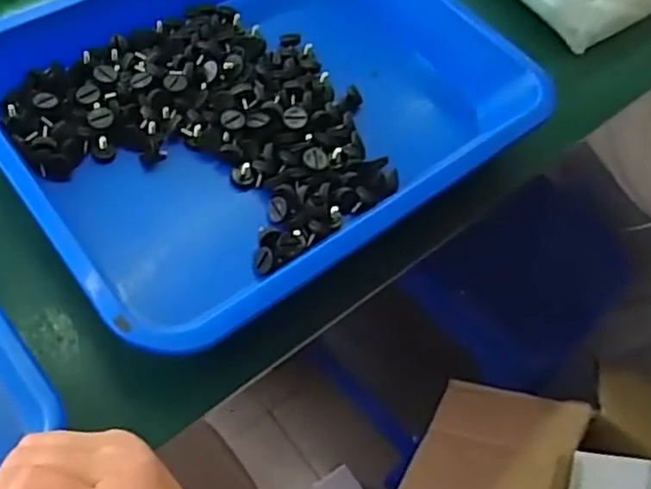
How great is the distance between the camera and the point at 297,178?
1.454ft

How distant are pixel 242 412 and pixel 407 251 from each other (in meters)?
0.741

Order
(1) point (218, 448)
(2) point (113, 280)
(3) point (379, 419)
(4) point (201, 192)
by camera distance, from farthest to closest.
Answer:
(3) point (379, 419)
(1) point (218, 448)
(4) point (201, 192)
(2) point (113, 280)

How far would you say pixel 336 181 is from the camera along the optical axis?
18.00 inches

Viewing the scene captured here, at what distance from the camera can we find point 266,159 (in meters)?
0.449

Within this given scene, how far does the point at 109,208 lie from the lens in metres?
0.417

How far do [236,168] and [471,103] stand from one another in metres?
0.206

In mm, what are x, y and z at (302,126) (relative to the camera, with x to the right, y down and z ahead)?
(-19, -83, 463)

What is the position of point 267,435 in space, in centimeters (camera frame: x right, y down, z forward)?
(-10.7, 31.6, 114.2)

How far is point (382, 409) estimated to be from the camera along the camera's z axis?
1048 mm

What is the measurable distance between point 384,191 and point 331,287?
0.243ft

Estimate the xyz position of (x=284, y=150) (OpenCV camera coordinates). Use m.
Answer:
(-0.031, -0.065, 0.453)

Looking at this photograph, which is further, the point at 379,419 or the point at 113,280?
the point at 379,419

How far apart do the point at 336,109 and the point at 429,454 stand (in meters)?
0.507

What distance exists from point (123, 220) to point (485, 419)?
0.565m

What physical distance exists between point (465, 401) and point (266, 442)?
40.7 centimetres

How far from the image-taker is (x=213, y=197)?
0.440m

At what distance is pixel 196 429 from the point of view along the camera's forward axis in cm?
61.9

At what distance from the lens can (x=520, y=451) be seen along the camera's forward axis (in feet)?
2.655

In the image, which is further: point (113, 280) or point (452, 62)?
point (452, 62)

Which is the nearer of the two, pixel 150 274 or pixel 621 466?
pixel 150 274

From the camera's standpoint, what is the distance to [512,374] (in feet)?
2.763

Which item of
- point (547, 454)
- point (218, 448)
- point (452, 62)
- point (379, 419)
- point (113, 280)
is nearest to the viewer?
point (113, 280)
